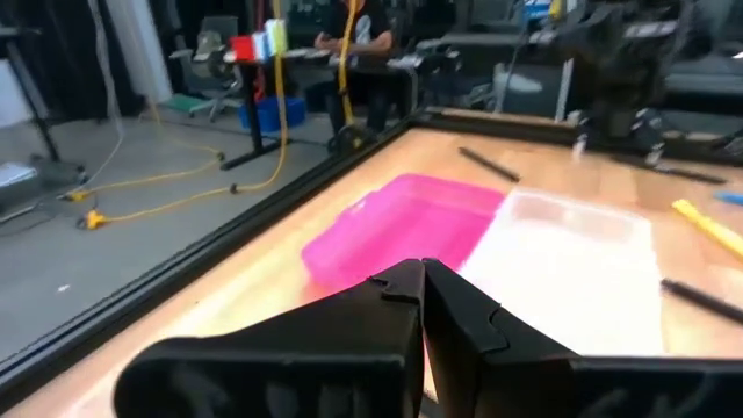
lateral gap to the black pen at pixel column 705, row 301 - 26cm to the right
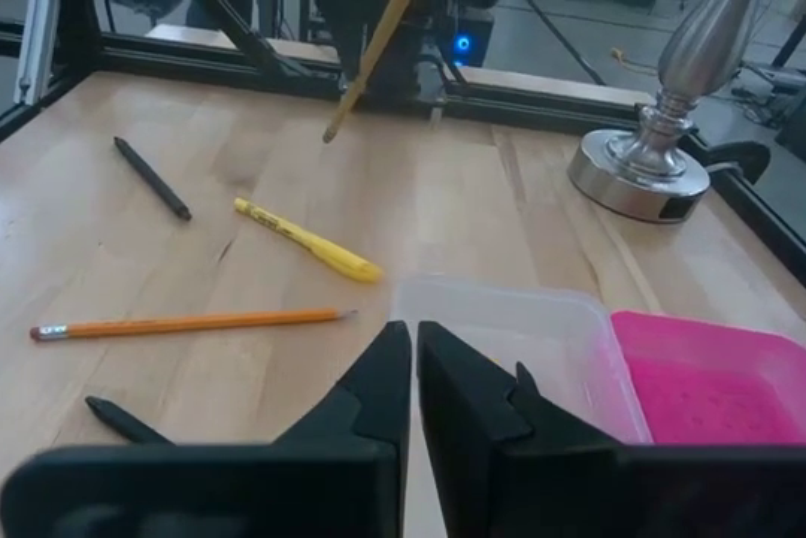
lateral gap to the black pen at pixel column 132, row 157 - 22cm to the left
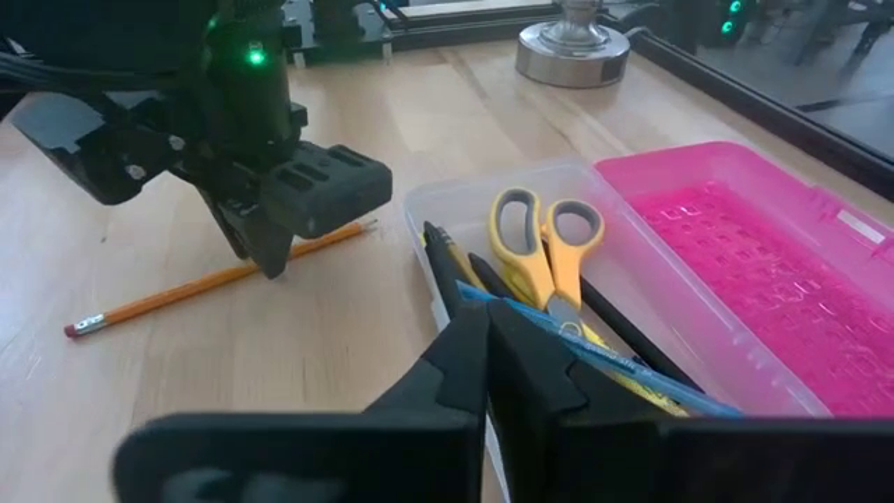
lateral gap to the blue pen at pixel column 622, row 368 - 8cm to the right
